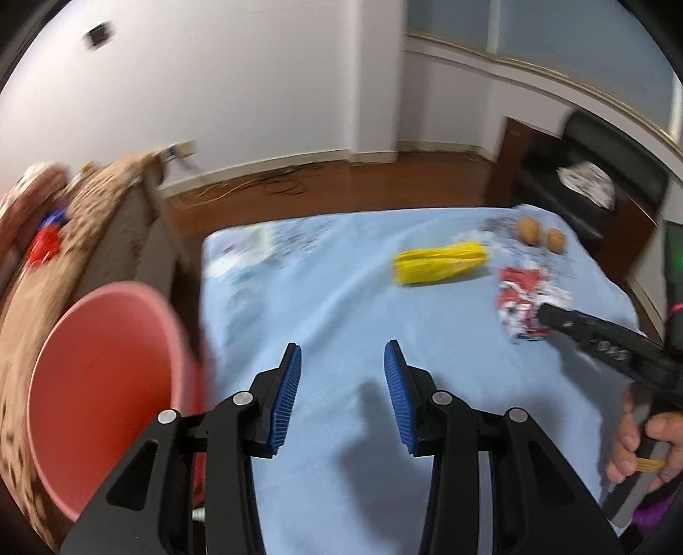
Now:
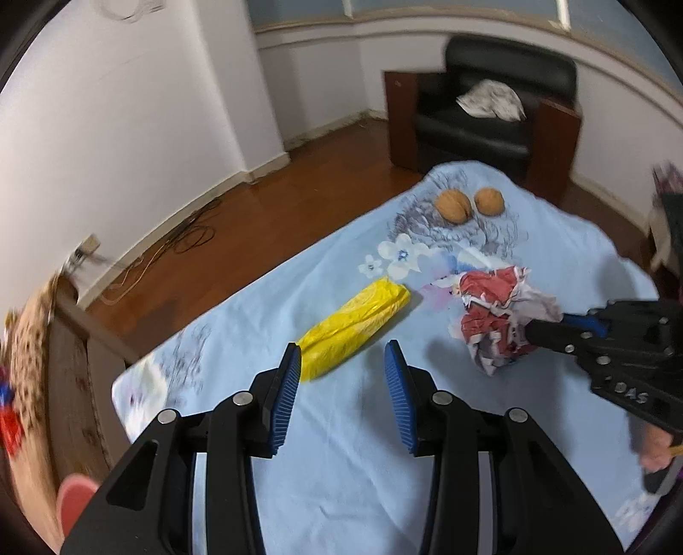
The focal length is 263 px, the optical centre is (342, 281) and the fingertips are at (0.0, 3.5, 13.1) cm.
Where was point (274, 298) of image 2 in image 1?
[389, 227]
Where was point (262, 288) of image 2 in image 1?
[381, 218]
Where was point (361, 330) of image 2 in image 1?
[453, 262]
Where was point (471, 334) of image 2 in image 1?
[503, 303]
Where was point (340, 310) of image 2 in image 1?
[437, 248]
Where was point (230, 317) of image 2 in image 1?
[352, 224]
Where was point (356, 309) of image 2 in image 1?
[451, 249]
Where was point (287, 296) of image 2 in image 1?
[400, 230]
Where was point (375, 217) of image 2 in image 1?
[473, 211]
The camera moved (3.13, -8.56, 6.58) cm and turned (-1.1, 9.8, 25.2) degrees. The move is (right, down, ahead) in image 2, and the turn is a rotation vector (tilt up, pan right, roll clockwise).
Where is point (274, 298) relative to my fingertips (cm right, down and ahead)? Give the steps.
Same point in image 1: (389, 227)
Lens distortion: small
Corrected for the turn = (389, 227) rotated by (1.1, -9.8, -25.2) degrees = (317, 217)
Parallax in y = 217 - 298 = -81 px
Pixels from centre = 217 - 281 = -64 px
Depth = (focal length × move down - pixels from centre × move ahead) / parallax = (263 × (-8.56) - (-64) × 6.58) / (-81) = (-2251.28 - (-421.12)) / (-81) = -1830.16 / (-81) = 22.6 cm
Right of the camera ≈ -6.0 cm
Down from the camera ≈ 1.5 cm
From the fingertips = (right, down, depth) - fingertips = (-6.0, 1.5, 22.6) - (0.0, 3.5, 13.1) = (-6.0, -2.0, 9.5) cm
If I closed now, would that point be between the fingertips? no
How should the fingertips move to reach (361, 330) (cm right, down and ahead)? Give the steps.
Same point in image 1: (453, 262)
Lens distortion: small
Corrected for the turn = (453, 262) rotated by (1.1, -9.8, -25.2) degrees = (386, 224)
Parallax in y = 224 - 330 = -106 px
Pixels from centre = 224 - 281 = -57 px
Depth = (focal length × move down - pixels from centre × move ahead) / parallax = (263 × (-8.56) - (-57) × 6.58) / (-106) = (-2251.28 - (-375.06)) / (-106) = -1876.22 / (-106) = 17.7 cm
Right of the camera = (x - centre x) × depth / focal length = (361 - 342) × 17.7 / 263 = 1.3 cm
Down from the camera = (y - centre y) × depth / focal length = (330 - 281) × 17.7 / 263 = 3.3 cm
From the fingertips = (right, down, depth) - fingertips = (1.3, 3.3, 17.7) - (0.0, 3.5, 13.1) = (1.3, -0.2, 4.6) cm
If I closed now, would that point be between the fingertips? no
